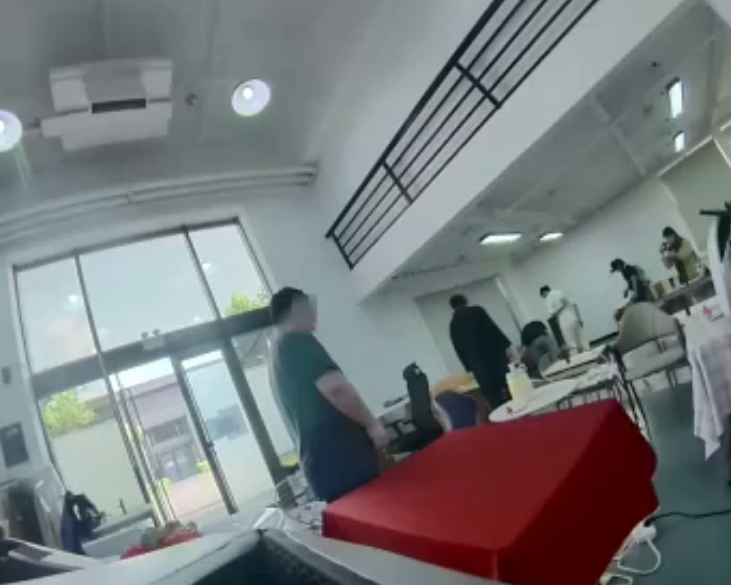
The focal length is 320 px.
Point to the red table, then give the depth in m.
513,489, 0.61 meters
